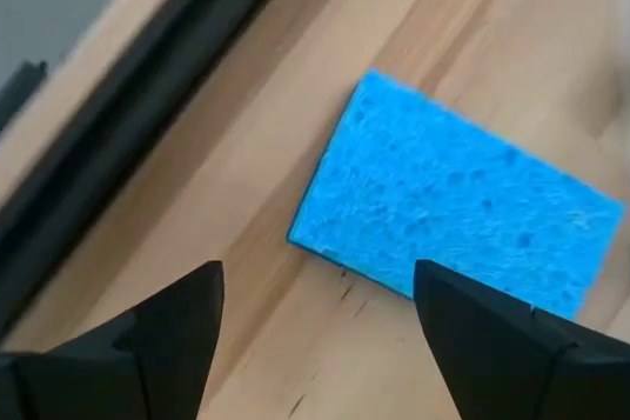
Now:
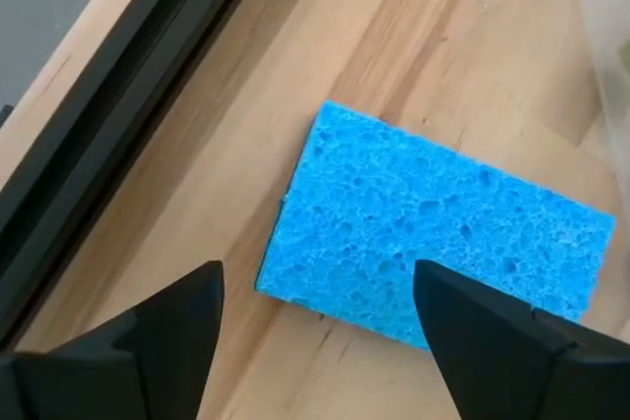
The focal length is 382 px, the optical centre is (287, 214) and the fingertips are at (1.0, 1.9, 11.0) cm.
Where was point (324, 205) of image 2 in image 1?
[361, 166]
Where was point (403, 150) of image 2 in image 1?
[438, 123]
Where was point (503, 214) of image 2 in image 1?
[523, 192]
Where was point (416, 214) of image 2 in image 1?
[444, 184]
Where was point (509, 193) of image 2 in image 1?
[531, 173]
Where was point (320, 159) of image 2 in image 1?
[360, 123]
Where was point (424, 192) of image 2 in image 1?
[453, 164]
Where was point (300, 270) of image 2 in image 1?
[333, 224]
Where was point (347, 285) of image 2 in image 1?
[375, 243]
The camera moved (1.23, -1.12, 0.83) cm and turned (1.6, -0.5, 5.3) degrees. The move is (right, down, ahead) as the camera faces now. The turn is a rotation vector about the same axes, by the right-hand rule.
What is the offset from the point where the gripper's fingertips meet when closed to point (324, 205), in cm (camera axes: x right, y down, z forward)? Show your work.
Same point in image 1: (361, 166)
Lens distortion: small
With the camera's turn undone = (361, 166) rotated by (-1.6, 0.5, -5.3) degrees = (360, 170)
Disparity in x = 360 - 324 = 36 px
Pixels from centre = 360 - 287 = 73 px
Depth = (focal length * move right - pixels from centre * move ahead) / disparity = (382 * 1.23 - 73 * 0.83) / 36 = (469.86 - 60.59) / 36 = 409.27 / 36 = 11.4 cm
Right of the camera = (x - centre x) * depth / focal length = (324 - 287) * 11.4 / 382 = 1.1 cm
Down from the camera = (y - centre y) * depth / focal length = (205 - 214) * 11.4 / 382 = -0.3 cm
From the fingertips = (right, down, depth) - fingertips = (1.1, -0.3, 11.4) - (1.0, 1.9, 11.0) = (0.1, -2.2, 0.4) cm
Would the fingertips close on that exact spot? no
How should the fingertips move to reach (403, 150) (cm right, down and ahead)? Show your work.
Same point in image 1: (438, 123)
Lens distortion: small
With the camera's turn undone = (438, 123) rotated by (-1.6, 0.5, -5.3) degrees = (432, 120)
Disparity in y = 120 - 150 = -30 px
Pixels from centre = 120 - 214 = -94 px
Depth = (focal length * move down - pixels from centre * move ahead) / disparity = (382 * (-1.12) - (-94) * 0.83) / (-30) = (-427.84 - (-78.02)) / (-30) = -349.82 / (-30) = 11.7 cm
Right of the camera = (x - centre x) * depth / focal length = (403 - 287) * 11.7 / 382 = 3.6 cm
Down from the camera = (y - centre y) * depth / focal length = (150 - 214) * 11.7 / 382 = -2.0 cm
From the fingertips = (right, down, depth) - fingertips = (3.6, -2.0, 11.7) - (1.0, 1.9, 11.0) = (2.6, -3.9, 0.7) cm
Would the fingertips close on that exact spot? no
